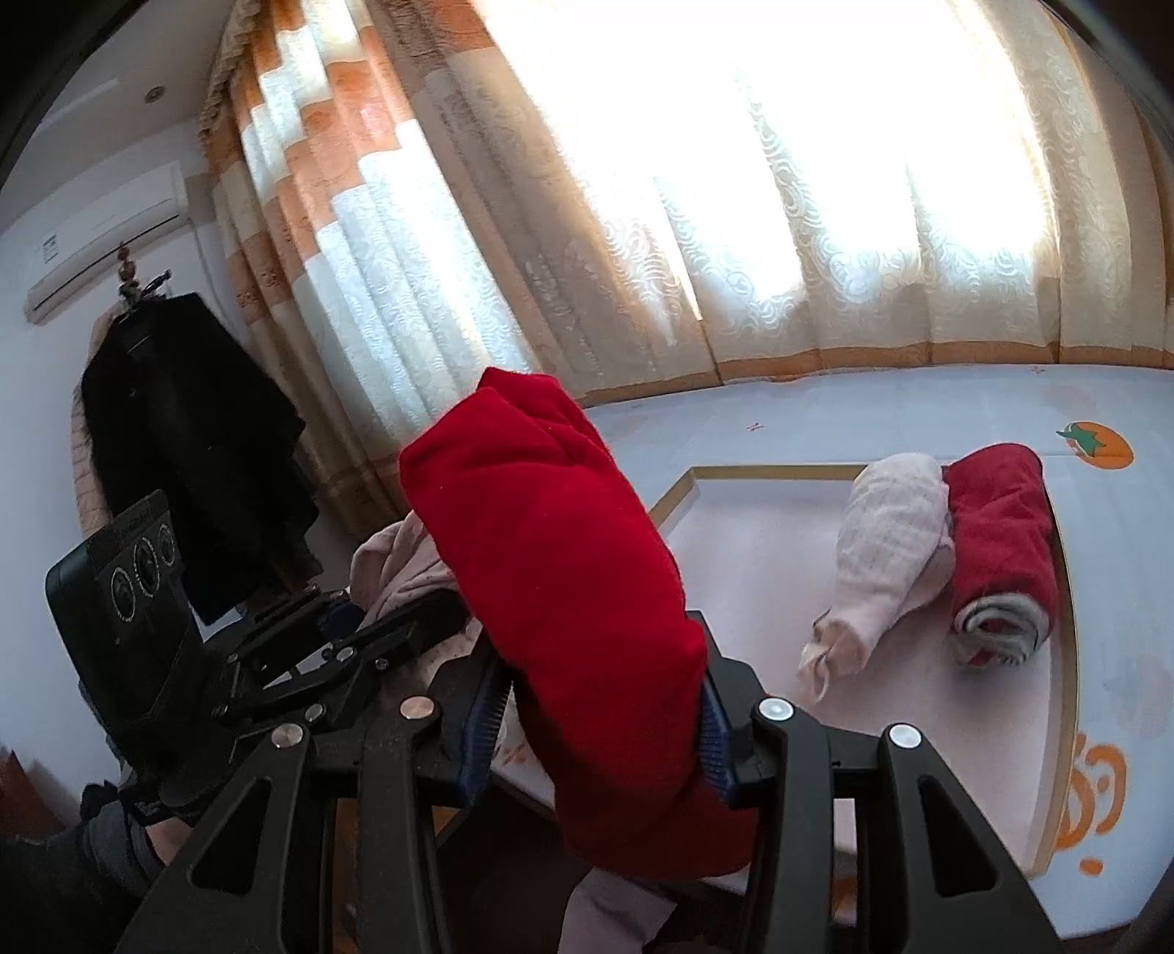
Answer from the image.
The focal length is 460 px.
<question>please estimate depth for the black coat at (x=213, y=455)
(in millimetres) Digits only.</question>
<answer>858</answer>
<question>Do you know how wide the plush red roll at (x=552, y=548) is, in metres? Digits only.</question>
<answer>0.040</answer>
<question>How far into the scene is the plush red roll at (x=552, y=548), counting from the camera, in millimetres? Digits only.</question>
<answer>90</answer>
